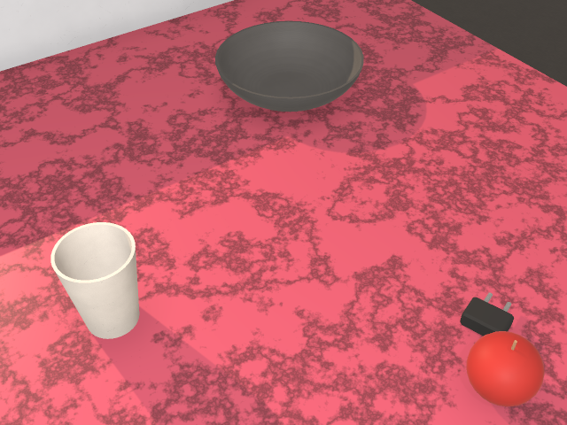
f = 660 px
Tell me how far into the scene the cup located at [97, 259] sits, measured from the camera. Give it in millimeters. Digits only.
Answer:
611
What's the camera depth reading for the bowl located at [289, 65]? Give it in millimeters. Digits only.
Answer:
945
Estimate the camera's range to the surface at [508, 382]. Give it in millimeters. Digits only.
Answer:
523
